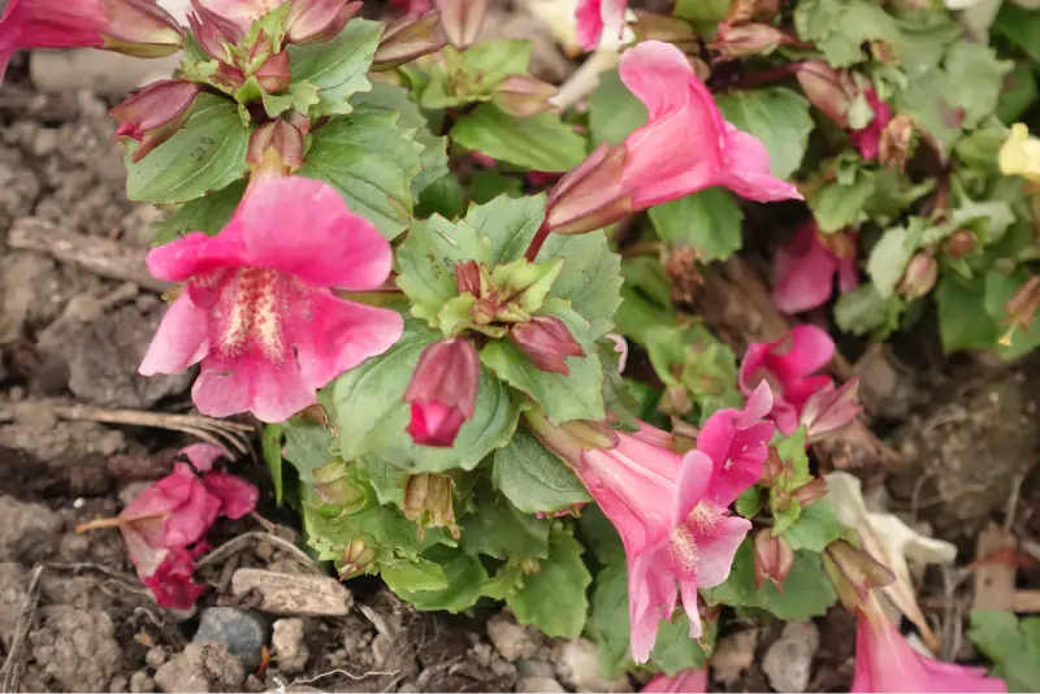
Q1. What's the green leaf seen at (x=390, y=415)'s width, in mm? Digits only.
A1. 30

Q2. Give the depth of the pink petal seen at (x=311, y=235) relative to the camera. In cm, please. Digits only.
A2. 21.1

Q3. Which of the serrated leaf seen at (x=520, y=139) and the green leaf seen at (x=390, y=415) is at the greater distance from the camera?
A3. serrated leaf

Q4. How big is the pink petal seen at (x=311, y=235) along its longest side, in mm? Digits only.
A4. 24

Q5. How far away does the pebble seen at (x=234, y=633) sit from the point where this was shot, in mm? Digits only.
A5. 275

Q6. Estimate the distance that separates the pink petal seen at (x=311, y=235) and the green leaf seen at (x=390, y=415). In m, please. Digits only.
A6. 0.034

